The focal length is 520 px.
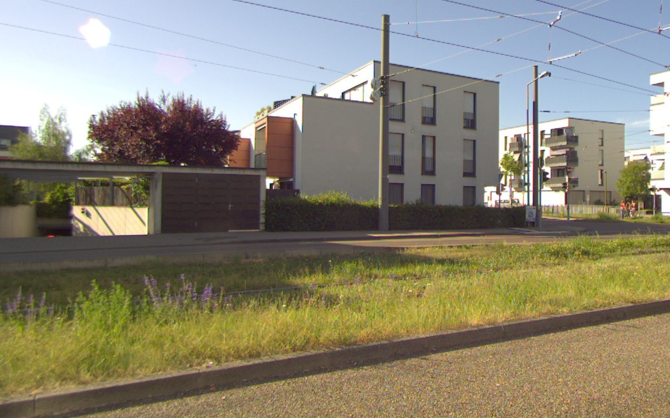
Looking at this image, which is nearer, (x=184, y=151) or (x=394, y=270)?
(x=394, y=270)

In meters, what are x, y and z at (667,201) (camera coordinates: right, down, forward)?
(39.68, -0.76, 57.70)

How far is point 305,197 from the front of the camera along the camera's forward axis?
23251 millimetres

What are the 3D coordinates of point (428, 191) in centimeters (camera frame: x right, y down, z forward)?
(566, -101, 3081)

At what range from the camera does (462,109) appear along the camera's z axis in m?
31.9

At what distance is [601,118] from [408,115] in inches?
2262

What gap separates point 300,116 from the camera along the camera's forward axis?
88.6 feet

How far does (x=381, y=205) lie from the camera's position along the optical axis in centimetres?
2442

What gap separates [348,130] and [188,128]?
8.31 m

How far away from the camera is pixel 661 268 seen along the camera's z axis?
26.4ft

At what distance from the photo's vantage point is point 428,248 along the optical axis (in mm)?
13990

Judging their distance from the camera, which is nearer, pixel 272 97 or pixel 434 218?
pixel 434 218

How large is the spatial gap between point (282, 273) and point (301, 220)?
44.0 ft

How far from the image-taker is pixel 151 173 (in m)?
21.2

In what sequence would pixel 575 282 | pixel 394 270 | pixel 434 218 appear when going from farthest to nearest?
pixel 434 218
pixel 394 270
pixel 575 282

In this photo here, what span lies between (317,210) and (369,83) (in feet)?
20.5

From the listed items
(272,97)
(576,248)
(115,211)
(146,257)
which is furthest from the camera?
(272,97)

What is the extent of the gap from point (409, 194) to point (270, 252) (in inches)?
703

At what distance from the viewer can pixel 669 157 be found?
55.6 m

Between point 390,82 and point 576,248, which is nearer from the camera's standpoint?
point 576,248

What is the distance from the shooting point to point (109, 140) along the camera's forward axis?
104ft

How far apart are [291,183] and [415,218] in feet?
22.7

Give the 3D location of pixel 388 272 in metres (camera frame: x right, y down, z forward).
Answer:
(1.06, 1.19, 10.10)
